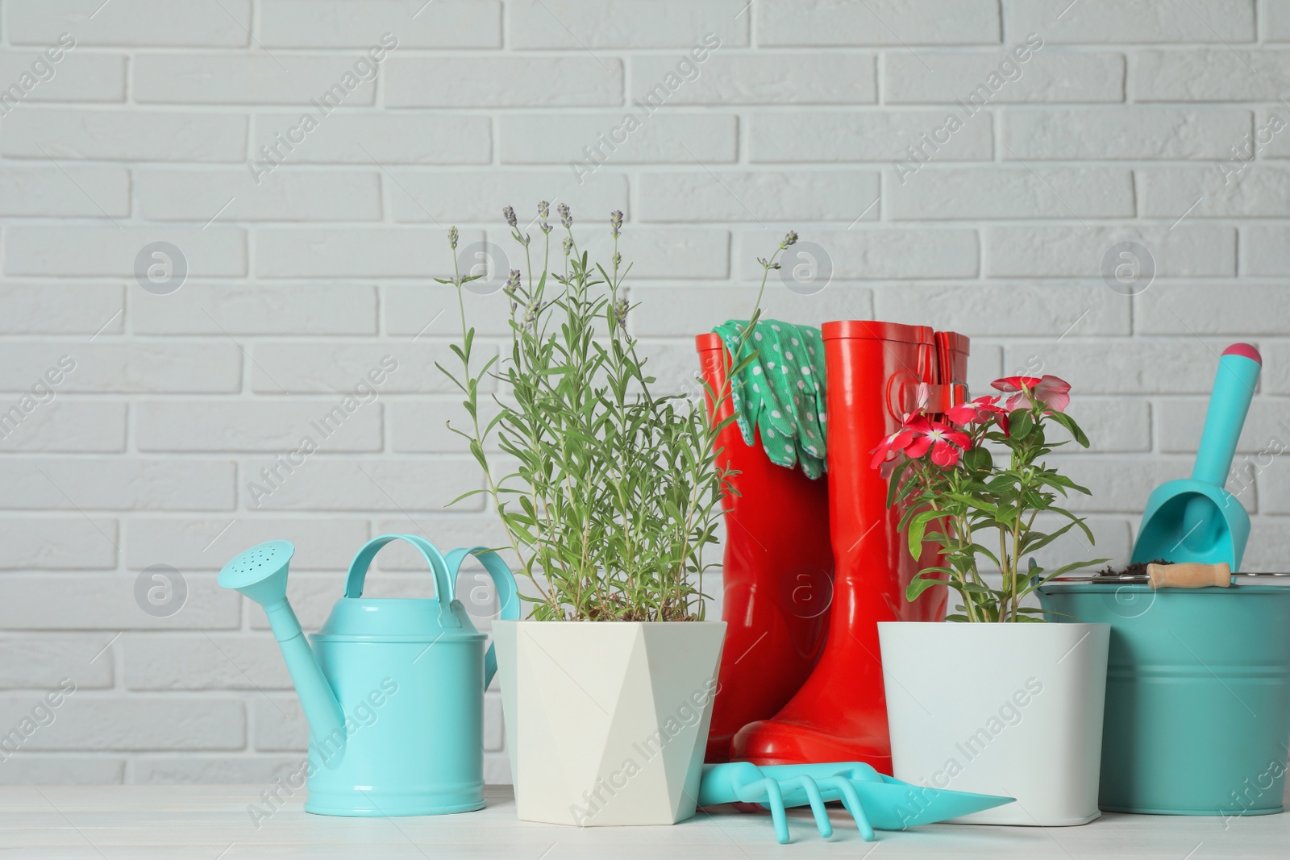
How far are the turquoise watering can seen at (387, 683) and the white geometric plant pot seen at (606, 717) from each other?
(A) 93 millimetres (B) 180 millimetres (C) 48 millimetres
B
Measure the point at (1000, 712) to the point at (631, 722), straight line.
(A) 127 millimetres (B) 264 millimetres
B
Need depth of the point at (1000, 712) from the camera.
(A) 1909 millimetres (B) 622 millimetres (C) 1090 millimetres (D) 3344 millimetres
C
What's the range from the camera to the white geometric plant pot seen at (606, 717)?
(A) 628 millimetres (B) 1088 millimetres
B
